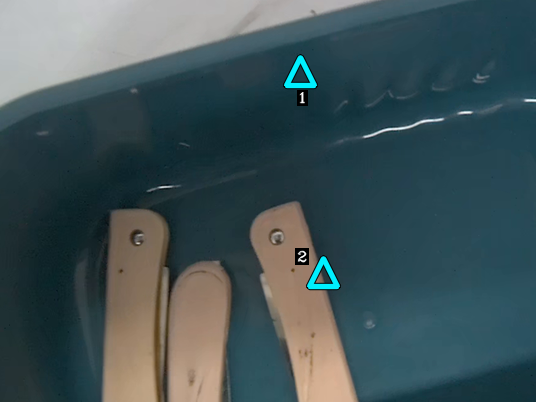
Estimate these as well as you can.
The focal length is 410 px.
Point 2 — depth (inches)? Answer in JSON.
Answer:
{"value_in": 6.2}
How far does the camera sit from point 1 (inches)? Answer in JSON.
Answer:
{"value_in": 4.6}
